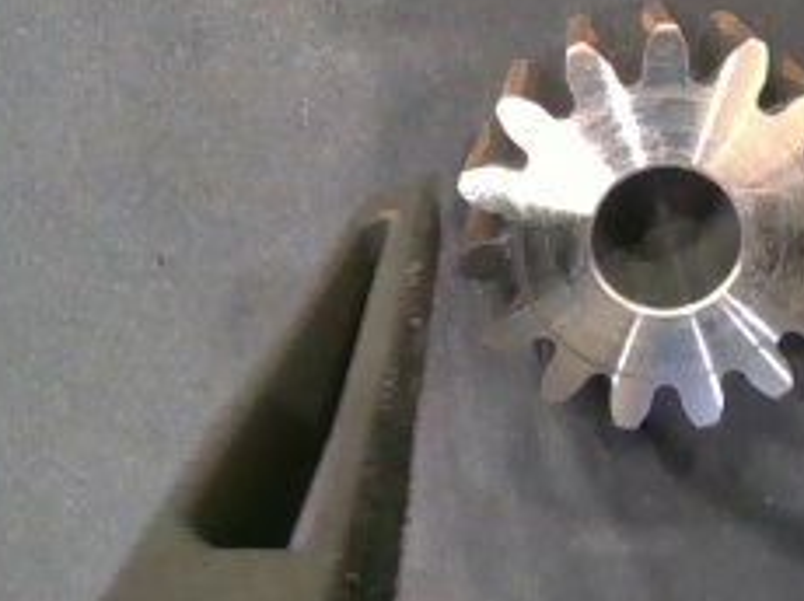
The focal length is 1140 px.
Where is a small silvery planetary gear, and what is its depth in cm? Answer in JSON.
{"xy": [655, 239], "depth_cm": 12.3}
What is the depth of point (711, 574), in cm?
15.2
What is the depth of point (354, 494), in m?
0.080
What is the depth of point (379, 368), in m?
0.093
